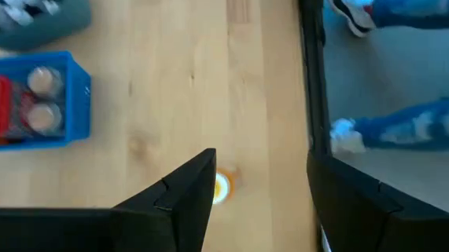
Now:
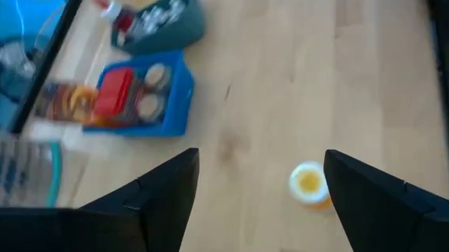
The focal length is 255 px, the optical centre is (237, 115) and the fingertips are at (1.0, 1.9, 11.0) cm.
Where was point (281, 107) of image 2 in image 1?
[185, 103]
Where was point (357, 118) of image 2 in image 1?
[249, 113]
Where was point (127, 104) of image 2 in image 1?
[14, 119]
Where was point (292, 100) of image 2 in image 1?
[195, 97]
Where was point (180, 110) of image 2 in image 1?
[81, 114]
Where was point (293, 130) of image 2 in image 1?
[198, 125]
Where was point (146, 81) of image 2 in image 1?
[31, 89]
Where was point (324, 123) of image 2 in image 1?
[223, 118]
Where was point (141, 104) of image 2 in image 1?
[31, 116]
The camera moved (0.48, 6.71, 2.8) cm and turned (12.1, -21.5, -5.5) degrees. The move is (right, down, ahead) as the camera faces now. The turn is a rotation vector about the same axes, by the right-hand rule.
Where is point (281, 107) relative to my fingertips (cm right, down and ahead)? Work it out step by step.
Match in image 1: (185, 103)
Lens distortion: small
Corrected for the turn = (185, 103) rotated by (-12.1, 21.5, 5.5) degrees = (281, 157)
Disparity in y = 157 - 107 = 50 px
Pixels from centre = 157 - 115 = 42 px
Depth = (focal length * move down - pixels from centre * move ahead) / disparity = (255 * 6.71 - 42 * 2.8) / 50 = (1711.05 - 117.6) / 50 = 1593.45 / 50 = 31.9 cm
Right of the camera = (x - centre x) * depth / focal length = (281 - 237) * 31.9 / 255 = 5.5 cm
Down from the camera = (y - centre y) * depth / focal length = (107 - 115) * 31.9 / 255 = -1.0 cm
From the fingertips = (right, down, depth) - fingertips = (5.5, -1.0, 31.9) - (1.0, 1.9, 11.0) = (4.5, -2.9, 20.9) cm
Between the fingers? no
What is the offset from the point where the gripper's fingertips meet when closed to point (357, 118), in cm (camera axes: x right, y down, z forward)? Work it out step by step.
Match in image 1: (249, 113)
Lens distortion: small
Corrected for the turn = (249, 113) rotated by (-12.1, 21.5, 5.5) degrees = (351, 177)
Disparity in y = 177 - 118 = 59 px
Pixels from centre = 177 - 115 = 62 px
Depth = (focal length * move down - pixels from centre * move ahead) / disparity = (255 * 6.71 - 62 * 2.8) / 59 = (1711.05 - 173.6) / 59 = 1537.45 / 59 = 26.1 cm
Right of the camera = (x - centre x) * depth / focal length = (357 - 237) * 26.1 / 255 = 12.3 cm
Down from the camera = (y - centre y) * depth / focal length = (118 - 115) * 26.1 / 255 = 0.3 cm
From the fingertips = (right, down, depth) - fingertips = (12.3, 0.3, 26.1) - (1.0, 1.9, 11.0) = (11.3, -1.6, 15.1) cm
Between the fingers? no
